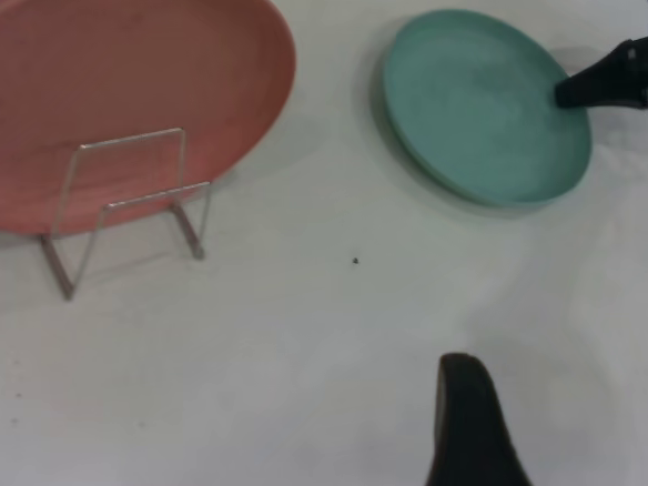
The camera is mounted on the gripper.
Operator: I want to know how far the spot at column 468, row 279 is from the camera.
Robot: 516mm
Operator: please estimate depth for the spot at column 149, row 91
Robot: 372mm
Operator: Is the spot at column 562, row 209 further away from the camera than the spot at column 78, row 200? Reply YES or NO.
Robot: YES
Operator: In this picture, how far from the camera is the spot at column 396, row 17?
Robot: 622mm
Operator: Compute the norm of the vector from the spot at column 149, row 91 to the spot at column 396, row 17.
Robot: 322mm
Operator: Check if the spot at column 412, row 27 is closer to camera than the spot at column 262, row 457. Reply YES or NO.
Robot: NO
